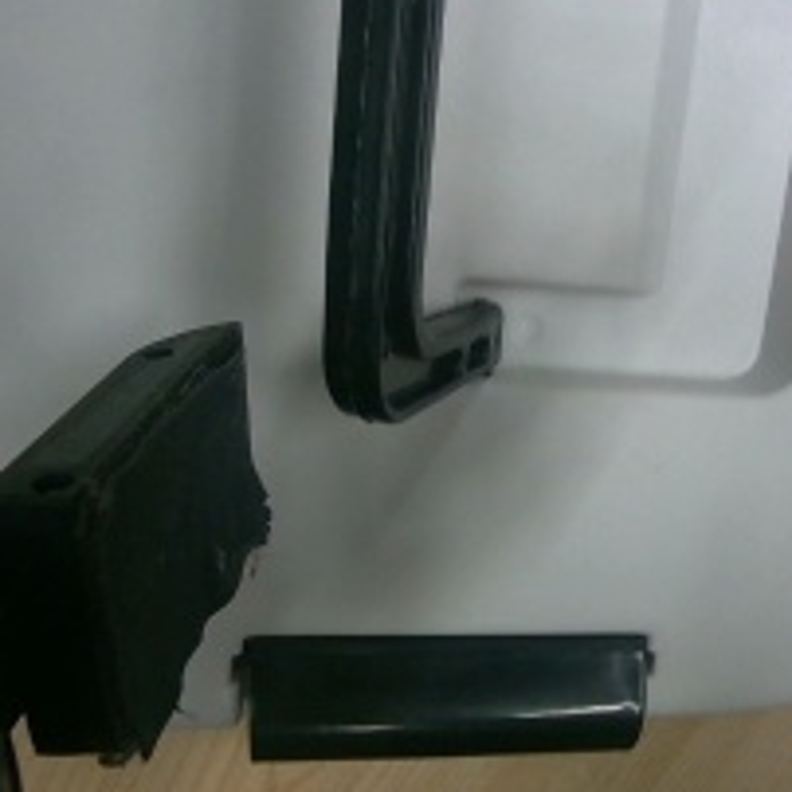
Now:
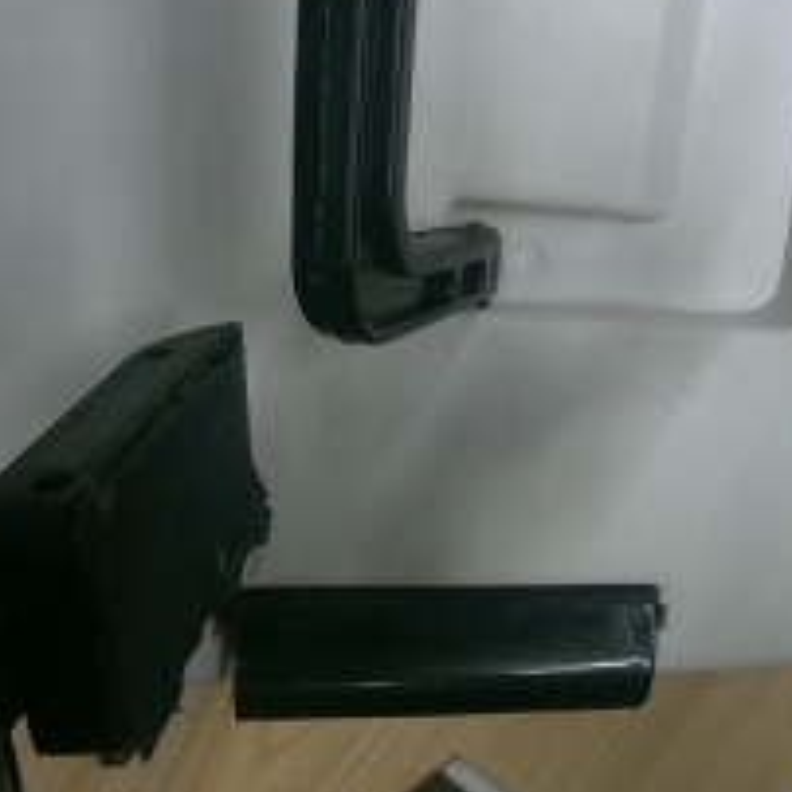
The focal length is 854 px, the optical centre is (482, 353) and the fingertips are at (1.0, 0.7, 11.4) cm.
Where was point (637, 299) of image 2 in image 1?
[629, 367]
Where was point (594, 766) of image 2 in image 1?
out of view
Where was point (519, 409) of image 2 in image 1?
[518, 470]
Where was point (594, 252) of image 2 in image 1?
[589, 326]
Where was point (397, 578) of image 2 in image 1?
[403, 627]
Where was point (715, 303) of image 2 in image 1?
[702, 369]
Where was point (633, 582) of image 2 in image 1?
[624, 631]
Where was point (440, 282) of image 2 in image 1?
[449, 360]
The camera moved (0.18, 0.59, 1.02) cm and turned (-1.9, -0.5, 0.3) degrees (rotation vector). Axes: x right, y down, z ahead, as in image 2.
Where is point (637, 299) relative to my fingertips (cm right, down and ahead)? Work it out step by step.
Match in image 1: (629, 367)
Lens distortion: small
With the camera's turn undone = (629, 367) rotated by (1.9, 0.5, -0.3) degrees = (637, 338)
Shift in y = 338 - 299 = 39 px
Pixels from centre = 338 - 353 = -15 px
Depth = (focal length * move down - pixels from centre * move ahead) / shift = (854 * 0.59 - (-15) * 1.02) / 39 = (503.86 - (-15.3)) / 39 = 519.16 / 39 = 13.3 cm
Right of the camera = (x - centre x) * depth / focal length = (637 - 482) * 13.3 / 854 = 2.4 cm
Down from the camera = (y - centre y) * depth / focal length = (299 - 353) * 13.3 / 854 = -0.8 cm
Offset = (right, down, depth) - fingertips = (2.4, -0.8, 13.3) - (1.0, 0.7, 11.4) = (1.4, -1.5, 1.9) cm
Is that point where the fingertips would close? no
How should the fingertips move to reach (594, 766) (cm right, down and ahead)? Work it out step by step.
Match in image 1: out of view, so can't triangulate
Depth ≈ 17.4 cm
Right of the camera = (x - centre x) * depth / focal length = (594 - 482) * 17.4 / 854 = 2.3 cm
Down from the camera = (y - centre y) * depth / focal length = (766 - 353) * 17.4 / 854 = 8.4 cm
Offset = (right, down, depth) - fingertips = (2.3, 8.4, 17.4) - (1.0, 0.7, 11.4) = (1.3, 7.7, 6.0) cm
Is that point where the fingertips would close? no
